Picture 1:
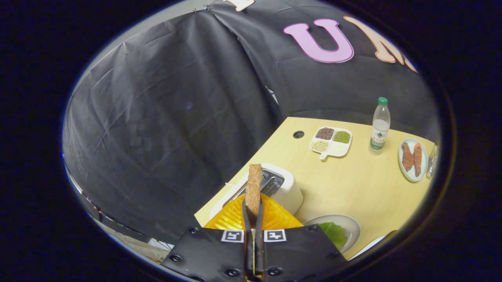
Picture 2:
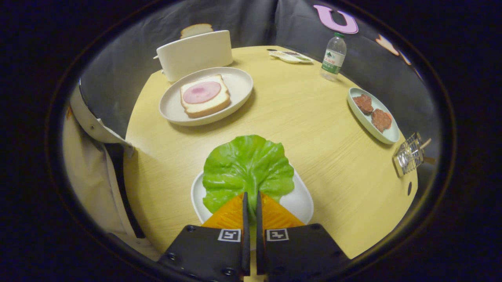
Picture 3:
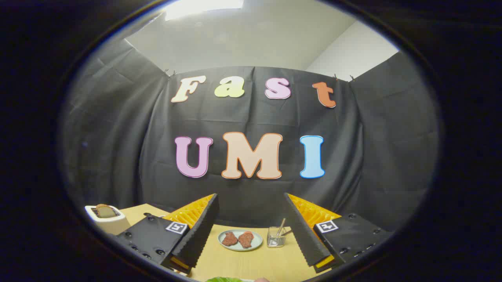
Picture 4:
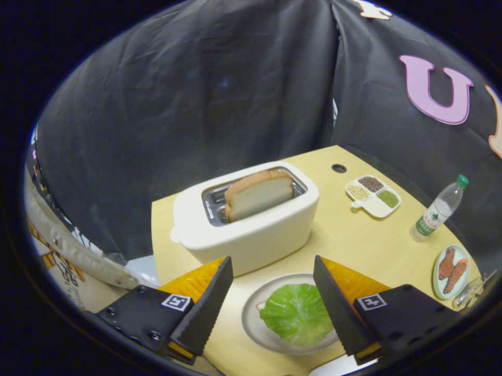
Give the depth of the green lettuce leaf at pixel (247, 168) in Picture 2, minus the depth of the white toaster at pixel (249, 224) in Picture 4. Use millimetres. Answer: -51
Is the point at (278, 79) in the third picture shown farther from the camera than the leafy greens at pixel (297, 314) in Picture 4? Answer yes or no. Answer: Yes.
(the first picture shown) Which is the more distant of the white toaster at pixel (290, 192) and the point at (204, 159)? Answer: point at (204, 159)
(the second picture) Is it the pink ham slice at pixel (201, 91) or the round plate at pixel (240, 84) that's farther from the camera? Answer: round plate
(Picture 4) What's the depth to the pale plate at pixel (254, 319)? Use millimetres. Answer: 199
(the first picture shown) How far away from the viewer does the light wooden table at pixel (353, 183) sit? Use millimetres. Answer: 273
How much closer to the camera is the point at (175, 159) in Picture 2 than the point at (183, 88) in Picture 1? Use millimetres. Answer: 334
